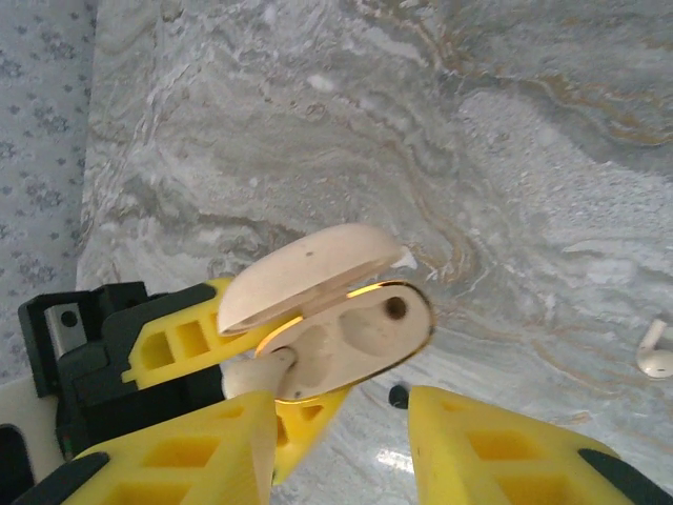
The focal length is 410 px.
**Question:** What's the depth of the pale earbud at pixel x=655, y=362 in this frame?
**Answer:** Around 219 mm.

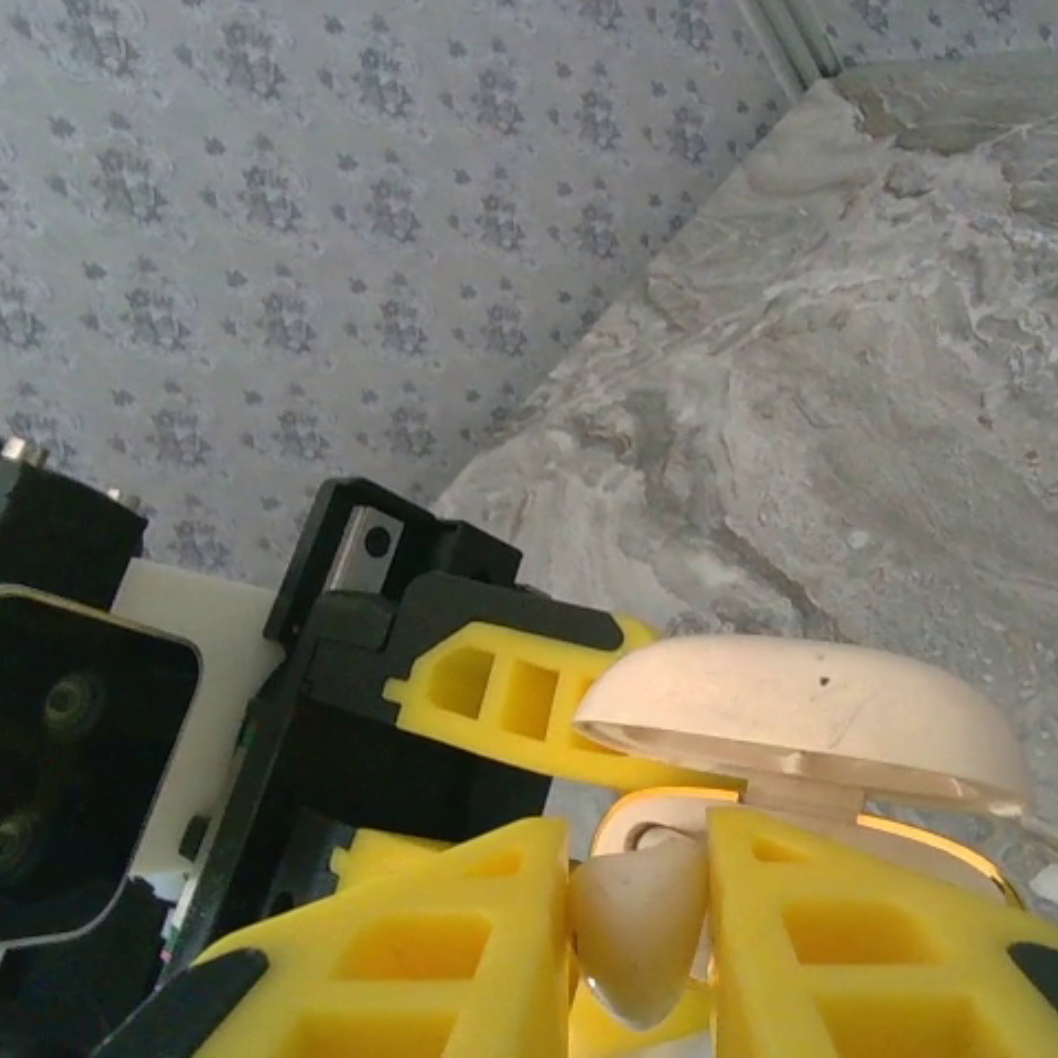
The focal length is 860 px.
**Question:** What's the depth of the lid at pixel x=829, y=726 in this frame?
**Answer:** Around 87 mm.

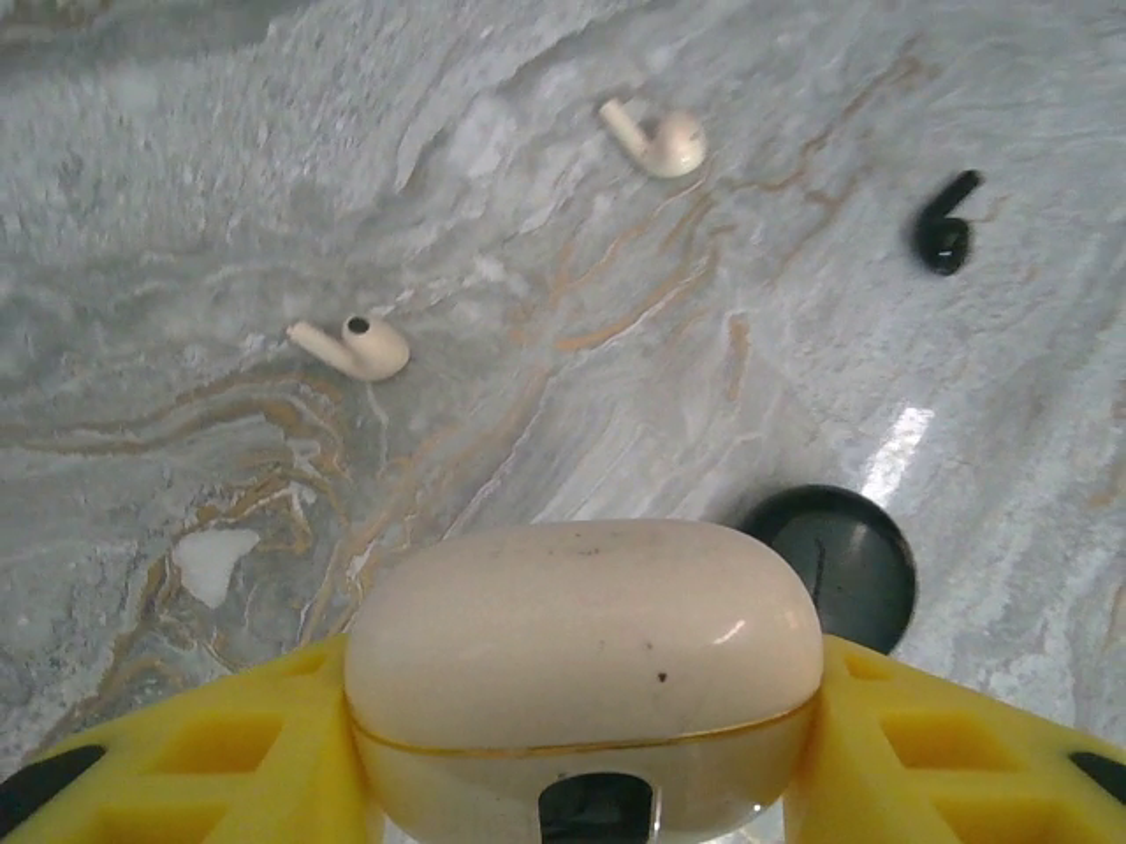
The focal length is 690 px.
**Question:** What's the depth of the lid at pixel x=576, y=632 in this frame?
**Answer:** Around 66 mm.

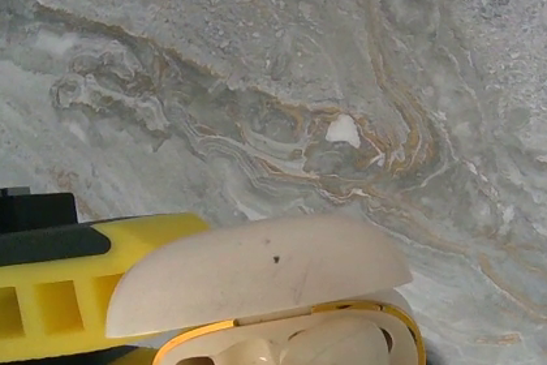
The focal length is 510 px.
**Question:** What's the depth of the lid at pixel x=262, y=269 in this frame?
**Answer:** Around 80 mm.

